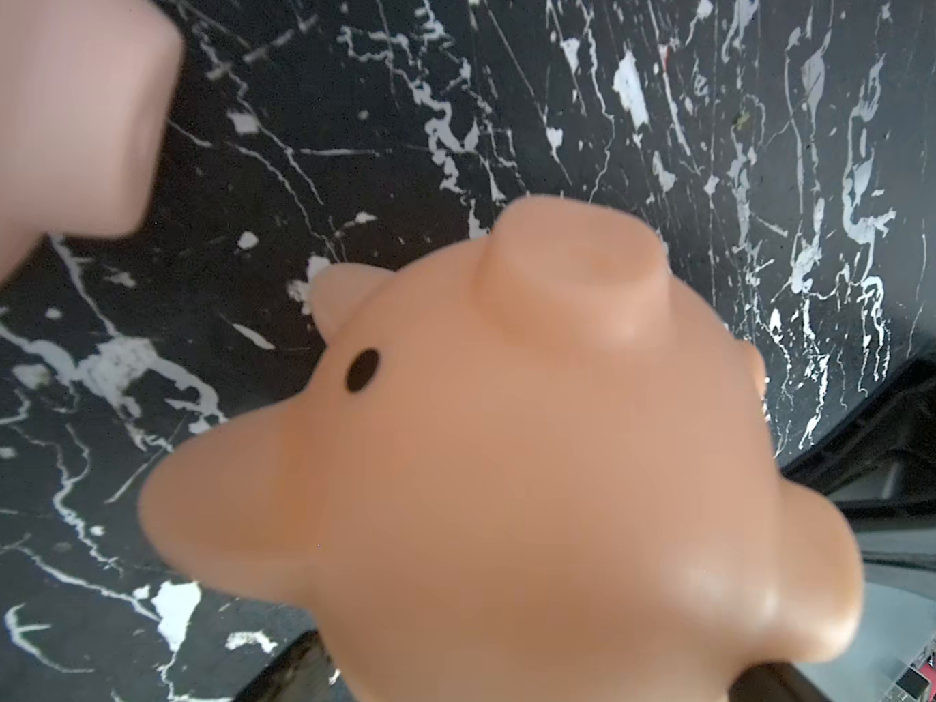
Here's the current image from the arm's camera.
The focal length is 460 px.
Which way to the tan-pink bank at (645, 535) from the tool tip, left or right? right
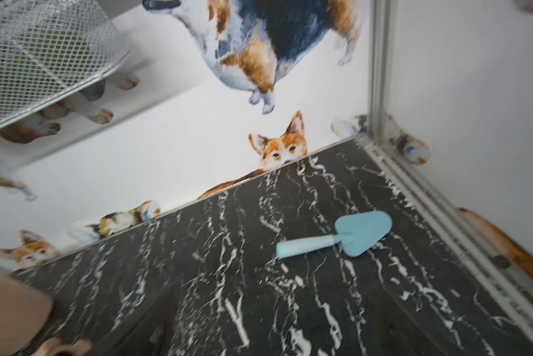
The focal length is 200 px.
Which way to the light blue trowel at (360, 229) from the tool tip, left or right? right
